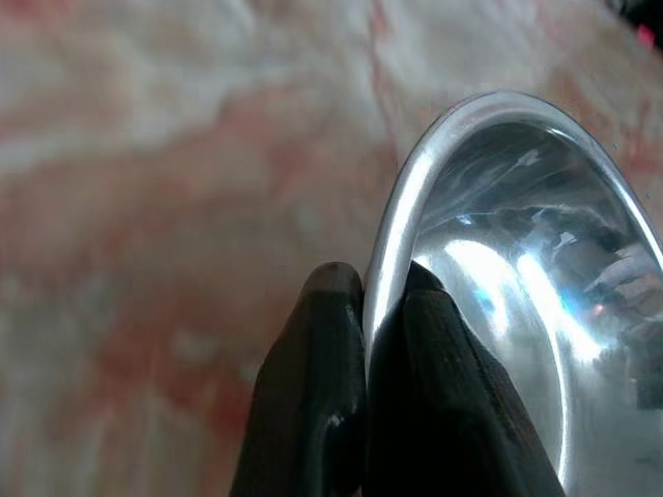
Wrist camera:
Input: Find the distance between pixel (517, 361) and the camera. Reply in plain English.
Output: Roughly 165 millimetres.
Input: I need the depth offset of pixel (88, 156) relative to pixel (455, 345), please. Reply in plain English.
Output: It's 79 millimetres deeper.
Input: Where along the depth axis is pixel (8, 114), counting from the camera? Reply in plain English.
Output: That's 136 millimetres.
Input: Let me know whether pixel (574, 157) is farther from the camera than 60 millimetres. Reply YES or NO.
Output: YES
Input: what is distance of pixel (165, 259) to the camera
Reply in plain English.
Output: 139 millimetres, roughly.
